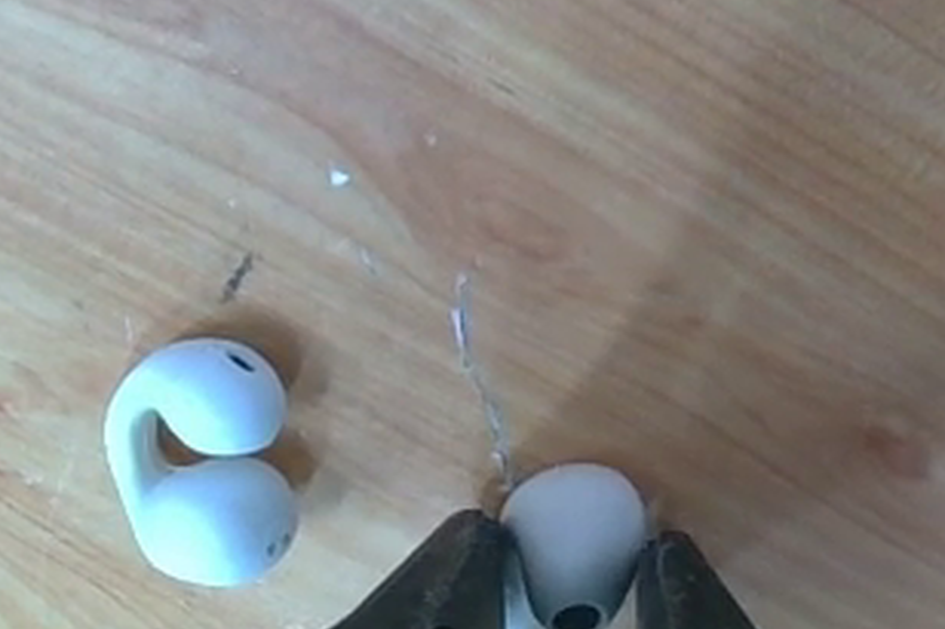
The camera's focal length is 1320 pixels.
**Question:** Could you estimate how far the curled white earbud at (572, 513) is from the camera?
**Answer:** I'd say 142 mm.

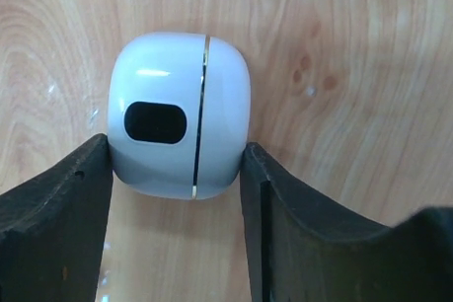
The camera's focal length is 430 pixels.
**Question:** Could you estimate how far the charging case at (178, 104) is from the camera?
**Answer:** I'd say 129 mm.

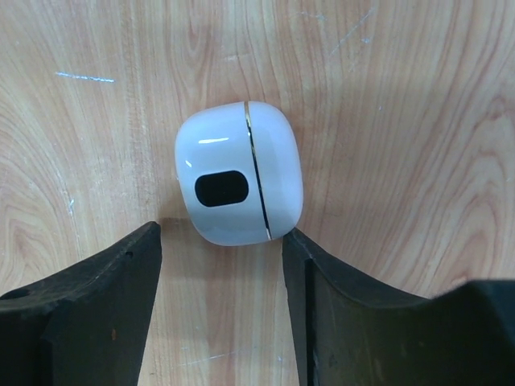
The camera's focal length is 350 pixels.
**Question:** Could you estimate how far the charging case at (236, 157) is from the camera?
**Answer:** I'd say 117 mm.

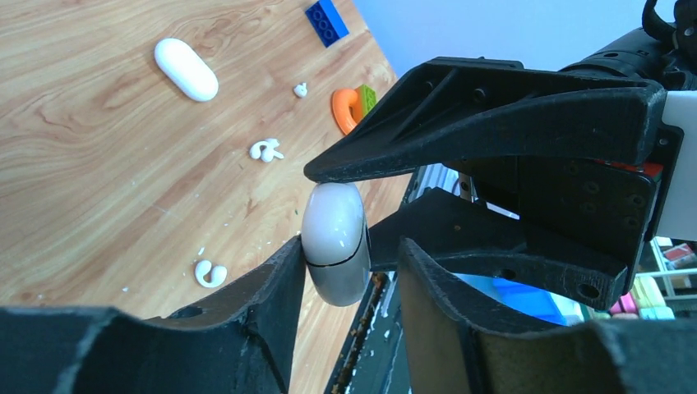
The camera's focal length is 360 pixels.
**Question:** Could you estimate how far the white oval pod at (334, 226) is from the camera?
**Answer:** I'd say 132 mm.

